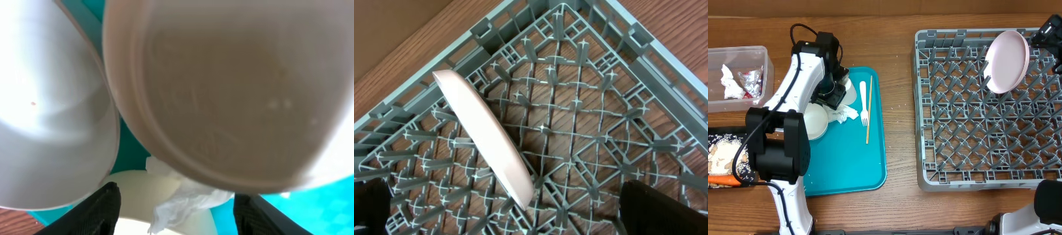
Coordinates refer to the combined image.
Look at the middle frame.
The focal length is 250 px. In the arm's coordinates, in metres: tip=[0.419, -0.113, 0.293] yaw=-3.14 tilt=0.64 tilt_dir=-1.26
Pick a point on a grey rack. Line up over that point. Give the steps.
Grey rack: pixel (643, 50)
Where the gripper would land: (546, 158)
Error right in the image ~ 0.123 m
Error up in the image ~ 0.133 m
Image right, in the arm's axes = (cos(yaw), sin(yaw)) = (cos(-3.14), sin(-3.14)) = (-1.000, -0.002)
Image up, in the arm's axes = (-sin(yaw), cos(yaw)) = (0.002, -1.000)
Move = error right * image right + error up * image up = 0.123 * (-1.000, -0.002) + 0.133 * (0.002, -1.000) = (-0.123, -0.133) m
Target = tip + move = (0.419, -0.113) + (-0.123, -0.133) = (0.296, -0.246) m
Length of the move = sqrt((-0.123)**2 + (-0.133)**2) = 0.181 m
Lined up before the move (within 0.02 m)? 0.181 >= 0.02, so no
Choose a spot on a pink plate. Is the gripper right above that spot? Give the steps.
Pink plate: pixel (484, 137)
Where the gripper would land: (546, 158)
Error right in the image ~ -0.040 m
Error up in the image ~ 0.024 m
Image right, in the arm's axes = (cos(yaw), sin(yaw)) = (cos(-3.14), sin(-3.14)) = (-1.000, -0.002)
Image up, in the arm's axes = (-sin(yaw), cos(yaw)) = (0.002, -1.000)
Move = error right * image right + error up * image up = -0.040 * (-1.000, -0.002) + 0.024 * (0.002, -1.000) = (0.040, -0.024) m
Target = tip + move = (0.419, -0.113) + (0.040, -0.024) = (0.459, -0.137) m
Length of the move = sqrt(0.040**2 + (-0.024)**2) = 0.047 m
Lined up (within 0.02 m)? 0.047 >= 0.02, so no
